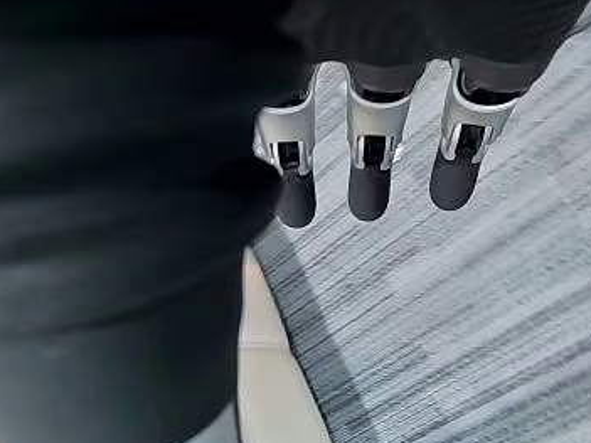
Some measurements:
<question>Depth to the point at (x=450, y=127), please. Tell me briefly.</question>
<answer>From the viewpoint of this photo, the point at (x=450, y=127) is 145 millimeters away.</answer>
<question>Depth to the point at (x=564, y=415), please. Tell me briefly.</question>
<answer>From the viewpoint of this photo, the point at (x=564, y=415) is 539 millimeters away.</answer>
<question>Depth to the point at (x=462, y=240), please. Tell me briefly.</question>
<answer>From the viewpoint of this photo, the point at (x=462, y=240) is 638 millimeters away.</answer>
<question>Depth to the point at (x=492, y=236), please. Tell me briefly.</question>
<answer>From the viewpoint of this photo, the point at (x=492, y=236) is 617 millimeters away.</answer>
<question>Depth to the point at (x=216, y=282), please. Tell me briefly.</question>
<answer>From the viewpoint of this photo, the point at (x=216, y=282) is 66 millimeters away.</answer>
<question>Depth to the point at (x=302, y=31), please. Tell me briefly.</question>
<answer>From the viewpoint of this photo, the point at (x=302, y=31) is 67 millimeters away.</answer>
